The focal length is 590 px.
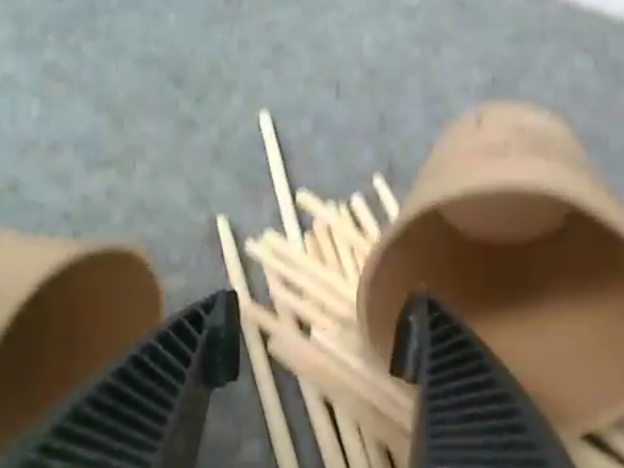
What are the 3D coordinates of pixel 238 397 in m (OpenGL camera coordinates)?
(-0.024, -0.053, -0.196)

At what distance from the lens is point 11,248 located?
0.499 ft

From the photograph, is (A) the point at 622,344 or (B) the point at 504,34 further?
(B) the point at 504,34

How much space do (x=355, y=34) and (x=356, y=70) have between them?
0.031 metres

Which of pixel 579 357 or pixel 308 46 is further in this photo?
pixel 308 46

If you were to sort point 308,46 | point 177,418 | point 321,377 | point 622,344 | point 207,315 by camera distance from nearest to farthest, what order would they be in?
point 177,418
point 207,315
point 622,344
point 321,377
point 308,46

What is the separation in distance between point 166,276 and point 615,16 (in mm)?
280

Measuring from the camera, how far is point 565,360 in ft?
0.570

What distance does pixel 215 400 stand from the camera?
0.195 m

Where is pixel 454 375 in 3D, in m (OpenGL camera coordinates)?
(0.024, -0.023, -0.102)

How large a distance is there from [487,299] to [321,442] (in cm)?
7.2

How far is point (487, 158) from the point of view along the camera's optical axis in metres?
0.158

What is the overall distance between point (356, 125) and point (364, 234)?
6.5cm

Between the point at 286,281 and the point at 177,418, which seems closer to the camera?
the point at 177,418

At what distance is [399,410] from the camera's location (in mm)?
185

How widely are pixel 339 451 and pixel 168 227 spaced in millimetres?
109

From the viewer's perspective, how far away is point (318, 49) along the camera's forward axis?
12.21 inches

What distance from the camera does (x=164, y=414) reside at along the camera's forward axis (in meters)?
0.094

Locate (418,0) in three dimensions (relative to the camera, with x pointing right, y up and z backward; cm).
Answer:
(6.1, 13.4, -33.8)

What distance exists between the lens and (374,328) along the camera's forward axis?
16.6 cm

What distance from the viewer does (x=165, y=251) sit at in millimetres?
230

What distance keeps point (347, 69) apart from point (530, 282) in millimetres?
150

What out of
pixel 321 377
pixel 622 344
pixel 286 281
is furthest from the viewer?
pixel 286 281
